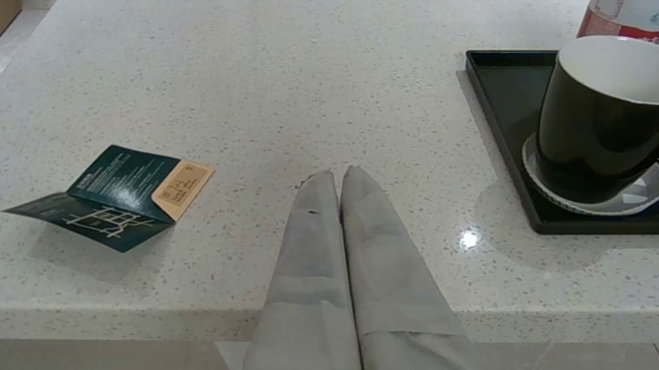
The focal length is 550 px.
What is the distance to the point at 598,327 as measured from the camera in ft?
1.195

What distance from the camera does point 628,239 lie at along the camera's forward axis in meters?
0.408

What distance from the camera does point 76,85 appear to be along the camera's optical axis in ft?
1.765

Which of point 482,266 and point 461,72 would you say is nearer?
point 482,266

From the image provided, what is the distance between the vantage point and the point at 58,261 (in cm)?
37.2

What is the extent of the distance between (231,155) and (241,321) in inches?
6.40

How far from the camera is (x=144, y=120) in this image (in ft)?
1.632

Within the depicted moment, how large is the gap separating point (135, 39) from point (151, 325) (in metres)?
0.383

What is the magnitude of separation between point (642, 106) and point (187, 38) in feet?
1.497

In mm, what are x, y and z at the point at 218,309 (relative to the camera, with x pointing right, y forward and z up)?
(-72, 346, -80)

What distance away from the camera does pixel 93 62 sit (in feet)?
1.883

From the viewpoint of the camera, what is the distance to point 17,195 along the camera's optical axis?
418 millimetres

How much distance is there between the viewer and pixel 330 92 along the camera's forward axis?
0.543m

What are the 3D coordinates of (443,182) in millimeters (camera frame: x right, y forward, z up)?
(91, 449, 1)

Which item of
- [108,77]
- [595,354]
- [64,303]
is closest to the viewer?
[64,303]

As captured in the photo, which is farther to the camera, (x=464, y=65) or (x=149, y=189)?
(x=464, y=65)

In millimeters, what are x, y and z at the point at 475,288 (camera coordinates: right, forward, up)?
(96, 367, -69)

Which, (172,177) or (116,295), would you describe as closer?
(116,295)

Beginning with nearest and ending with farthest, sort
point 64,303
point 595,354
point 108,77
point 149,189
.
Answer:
point 64,303
point 149,189
point 108,77
point 595,354

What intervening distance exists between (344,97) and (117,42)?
0.271m

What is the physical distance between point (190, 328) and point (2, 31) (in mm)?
2748

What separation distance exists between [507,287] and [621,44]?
0.643ft

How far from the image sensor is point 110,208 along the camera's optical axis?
15.83 inches
